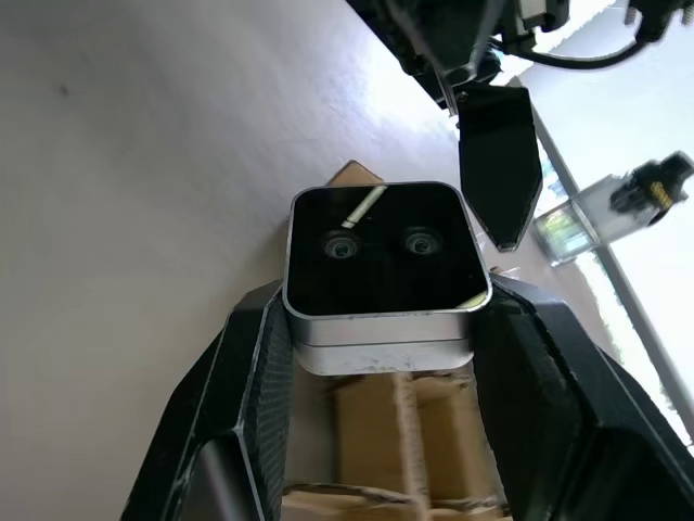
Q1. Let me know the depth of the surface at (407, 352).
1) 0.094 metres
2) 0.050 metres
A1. 1

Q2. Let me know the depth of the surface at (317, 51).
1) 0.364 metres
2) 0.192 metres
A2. 1

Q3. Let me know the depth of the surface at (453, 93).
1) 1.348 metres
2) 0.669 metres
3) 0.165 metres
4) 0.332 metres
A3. 3

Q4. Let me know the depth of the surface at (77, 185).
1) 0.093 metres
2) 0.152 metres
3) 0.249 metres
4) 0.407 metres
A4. 2

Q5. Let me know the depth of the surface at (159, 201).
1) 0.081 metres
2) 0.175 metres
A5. 2

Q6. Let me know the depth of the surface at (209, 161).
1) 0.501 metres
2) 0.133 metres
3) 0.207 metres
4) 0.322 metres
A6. 3

